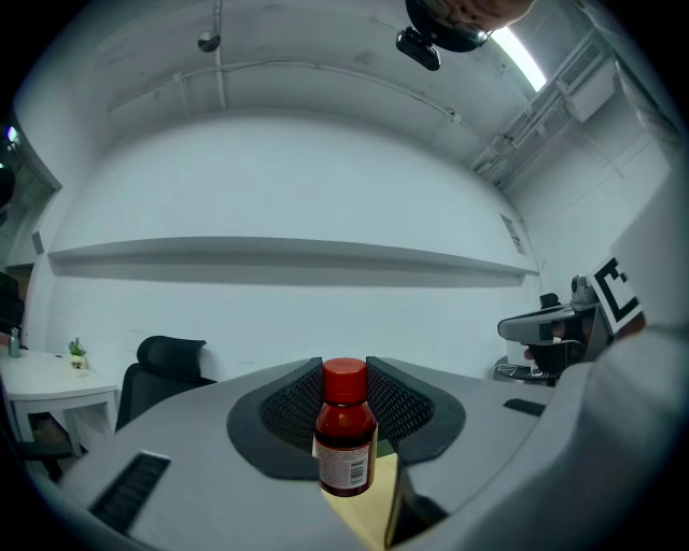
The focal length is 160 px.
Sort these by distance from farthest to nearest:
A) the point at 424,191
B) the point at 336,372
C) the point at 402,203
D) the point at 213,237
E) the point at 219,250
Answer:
the point at 424,191
the point at 402,203
the point at 219,250
the point at 213,237
the point at 336,372

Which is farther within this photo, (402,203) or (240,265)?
(402,203)

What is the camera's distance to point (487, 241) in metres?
1.090

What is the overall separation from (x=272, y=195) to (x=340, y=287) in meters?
0.570

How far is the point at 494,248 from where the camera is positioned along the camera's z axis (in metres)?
1.100

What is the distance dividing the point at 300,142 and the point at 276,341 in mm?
1258

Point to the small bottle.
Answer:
(345, 435)

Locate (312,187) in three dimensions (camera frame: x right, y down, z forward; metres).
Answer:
(-0.166, -0.473, 0.782)

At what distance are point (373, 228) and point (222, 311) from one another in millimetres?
809

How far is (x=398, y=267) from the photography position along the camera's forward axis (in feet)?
3.107

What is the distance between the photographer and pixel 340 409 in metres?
0.096

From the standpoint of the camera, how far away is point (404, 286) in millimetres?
909

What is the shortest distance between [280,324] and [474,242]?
137.4cm

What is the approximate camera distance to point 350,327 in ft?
2.455

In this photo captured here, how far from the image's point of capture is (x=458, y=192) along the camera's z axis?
1249mm

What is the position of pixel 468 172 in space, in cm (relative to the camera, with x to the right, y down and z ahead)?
(167.8, -141.9, 164.8)

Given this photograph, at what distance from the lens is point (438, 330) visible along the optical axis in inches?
34.12

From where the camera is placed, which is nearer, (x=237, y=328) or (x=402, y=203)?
(x=237, y=328)
